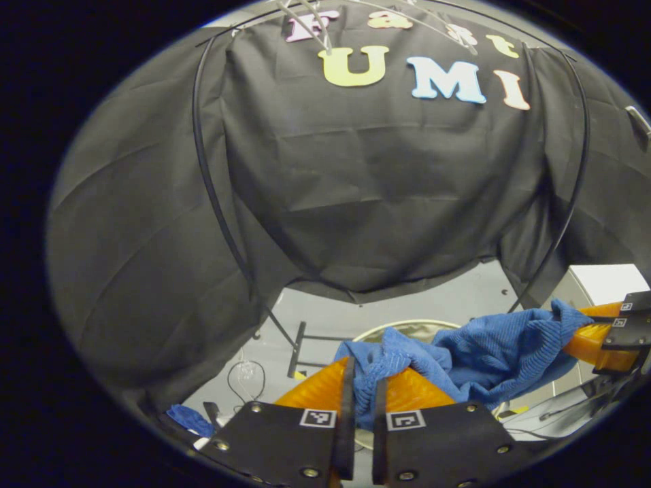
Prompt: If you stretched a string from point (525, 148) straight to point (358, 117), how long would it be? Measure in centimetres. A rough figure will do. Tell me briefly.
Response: I get 71 cm.

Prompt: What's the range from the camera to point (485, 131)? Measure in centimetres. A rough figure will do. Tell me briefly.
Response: About 54 cm.

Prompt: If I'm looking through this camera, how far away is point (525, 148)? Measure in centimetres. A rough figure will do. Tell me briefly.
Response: Its depth is about 52 cm.

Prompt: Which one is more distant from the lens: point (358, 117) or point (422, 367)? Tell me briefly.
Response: That would be point (358, 117).

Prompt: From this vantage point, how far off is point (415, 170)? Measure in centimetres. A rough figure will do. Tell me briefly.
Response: 69 cm, roughly.

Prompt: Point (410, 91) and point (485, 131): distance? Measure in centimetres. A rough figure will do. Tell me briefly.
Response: Close to 33 cm.

